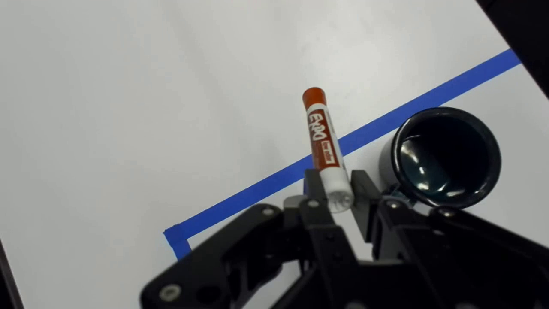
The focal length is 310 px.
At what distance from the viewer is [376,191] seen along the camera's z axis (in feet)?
0.467

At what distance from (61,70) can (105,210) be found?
0.769ft

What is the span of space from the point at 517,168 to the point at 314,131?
325 millimetres

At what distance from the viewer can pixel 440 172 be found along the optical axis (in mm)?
390

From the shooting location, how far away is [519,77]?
40.1cm

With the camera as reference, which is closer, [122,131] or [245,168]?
[245,168]

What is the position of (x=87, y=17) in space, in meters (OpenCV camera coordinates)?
(-0.302, -0.221, 0.504)

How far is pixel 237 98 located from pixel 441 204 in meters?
0.294

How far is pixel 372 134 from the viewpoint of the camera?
0.420 meters

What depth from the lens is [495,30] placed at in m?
0.412

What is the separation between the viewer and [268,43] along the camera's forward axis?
0.459 metres

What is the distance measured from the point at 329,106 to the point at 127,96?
305mm

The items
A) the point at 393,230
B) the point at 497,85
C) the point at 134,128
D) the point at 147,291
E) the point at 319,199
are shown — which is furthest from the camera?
the point at 134,128

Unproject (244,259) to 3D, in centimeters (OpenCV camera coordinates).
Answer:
(-1.0, 3.4, 10.2)

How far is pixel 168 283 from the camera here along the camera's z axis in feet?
0.279

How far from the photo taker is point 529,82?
1.307 ft

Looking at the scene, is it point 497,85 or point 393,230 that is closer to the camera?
point 393,230

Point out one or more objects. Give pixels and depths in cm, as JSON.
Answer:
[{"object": "marker", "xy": [324, 137], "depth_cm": 20.2}, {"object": "table", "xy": [129, 107], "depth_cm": 47.8}, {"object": "mug", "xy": [443, 159], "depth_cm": 38.9}]
